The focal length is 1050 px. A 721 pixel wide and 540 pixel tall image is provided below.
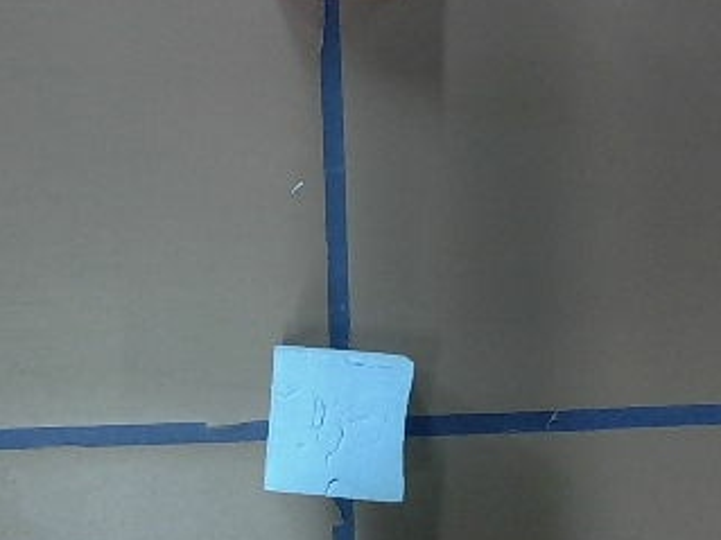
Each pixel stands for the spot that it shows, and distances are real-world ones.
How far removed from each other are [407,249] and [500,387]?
80mm

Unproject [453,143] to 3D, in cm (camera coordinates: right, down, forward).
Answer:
(4.4, -6.0, 50.2)

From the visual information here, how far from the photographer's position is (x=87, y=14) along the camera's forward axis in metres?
0.496

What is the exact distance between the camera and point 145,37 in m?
0.497

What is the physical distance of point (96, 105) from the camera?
496mm

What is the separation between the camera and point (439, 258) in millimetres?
501

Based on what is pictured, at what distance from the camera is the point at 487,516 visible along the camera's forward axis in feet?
1.640

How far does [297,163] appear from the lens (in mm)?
499

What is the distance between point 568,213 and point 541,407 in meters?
0.094

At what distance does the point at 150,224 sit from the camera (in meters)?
0.496

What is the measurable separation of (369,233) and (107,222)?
0.408ft

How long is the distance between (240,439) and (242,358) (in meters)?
0.039

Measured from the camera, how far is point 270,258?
498mm

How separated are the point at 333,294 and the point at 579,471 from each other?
146 millimetres

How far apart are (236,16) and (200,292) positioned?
13.0 cm

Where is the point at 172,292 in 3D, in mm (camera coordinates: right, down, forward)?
(-89, 11, 496)

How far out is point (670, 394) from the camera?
0.504 metres

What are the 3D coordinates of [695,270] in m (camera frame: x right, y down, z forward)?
(0.160, 0.000, 0.505)
